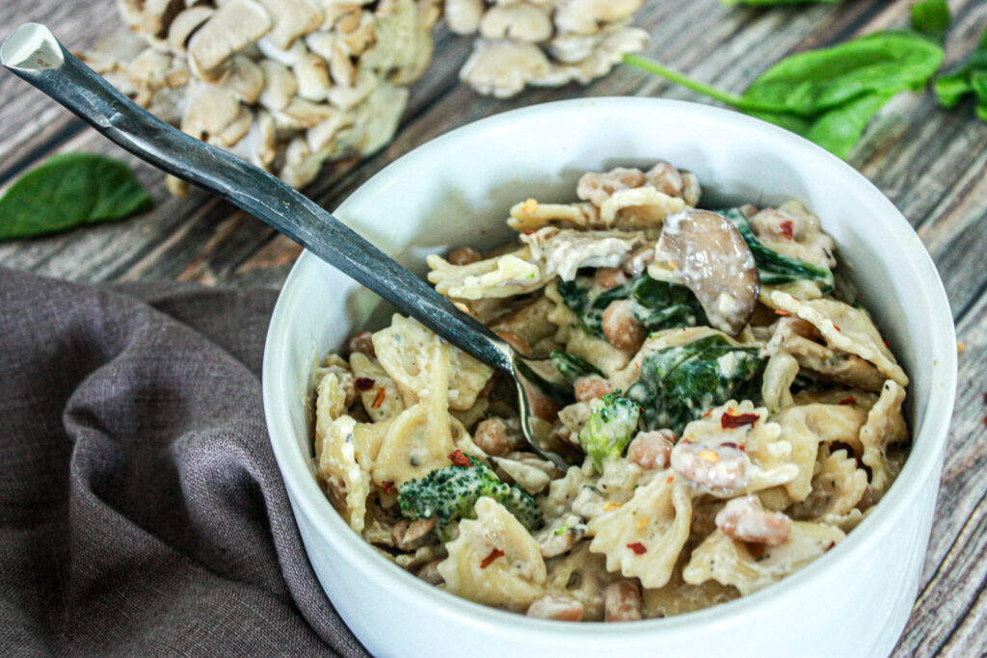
please estimate depth for the farfalle pasta piece at pixel (763, 565)
Use millimetres. A rough figure will do. Just the number. 306
please estimate depth for the broccoli floret at pixel (463, 495)
Use millimetres. A rough figure will do. Just the number. 328
please estimate depth for the pinto bean at pixel (753, 522)
Use millimetres. A rough figure will do. Just the number. 305
please estimate depth for the sliced mushroom at pixel (709, 266)
Use millimetres. A rough figure will do. Just the number. 355
please estimate depth for pixel (68, 560)
Use millimetres. A rough figure will do. Just the number. 378
